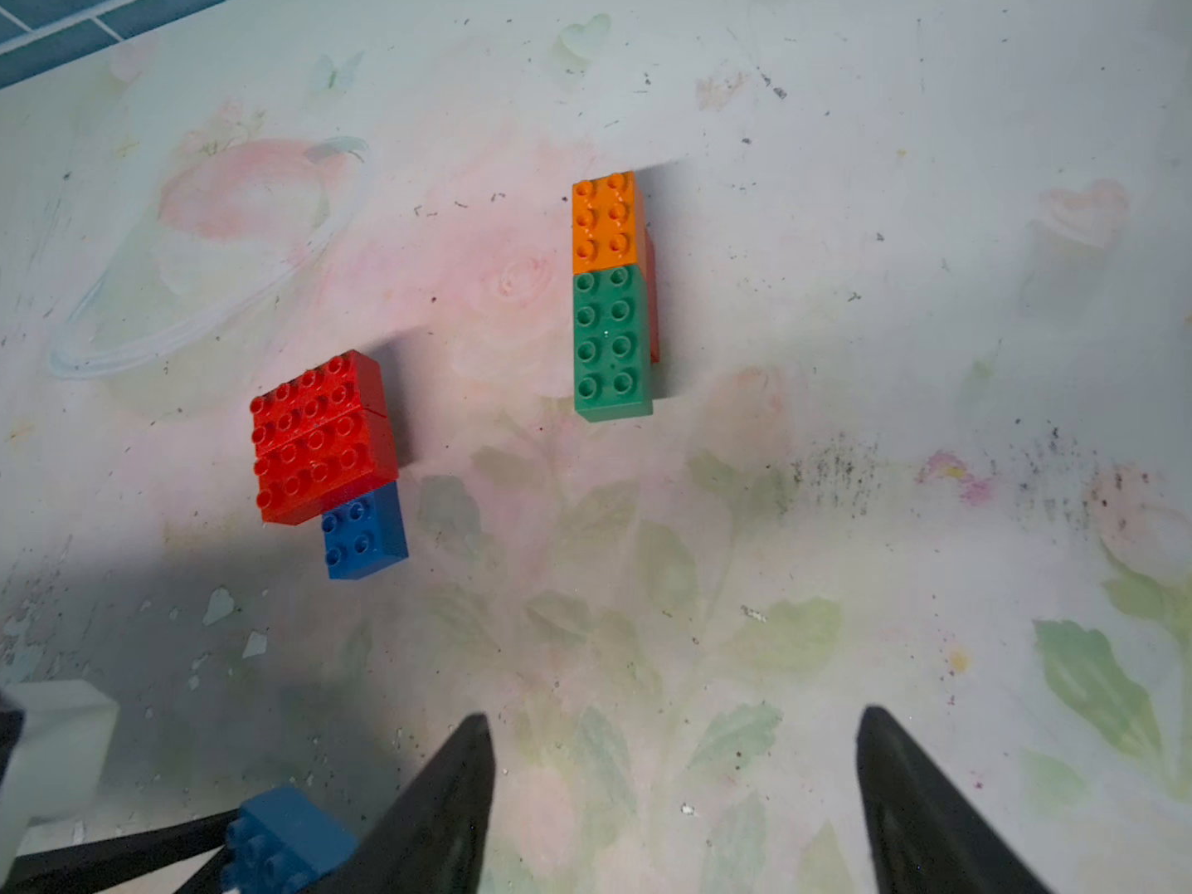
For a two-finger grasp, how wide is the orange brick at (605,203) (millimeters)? Around 34 mm, I'd say.
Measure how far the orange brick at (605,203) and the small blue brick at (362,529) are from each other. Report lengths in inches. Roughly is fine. ~8 in
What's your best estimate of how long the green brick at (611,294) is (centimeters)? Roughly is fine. Estimated 6 cm.
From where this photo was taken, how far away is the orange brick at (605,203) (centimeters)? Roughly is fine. That's 27 cm.
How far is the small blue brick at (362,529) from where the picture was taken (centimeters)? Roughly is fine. The small blue brick at (362,529) sits about 28 cm away.
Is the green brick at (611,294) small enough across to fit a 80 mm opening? Yes.
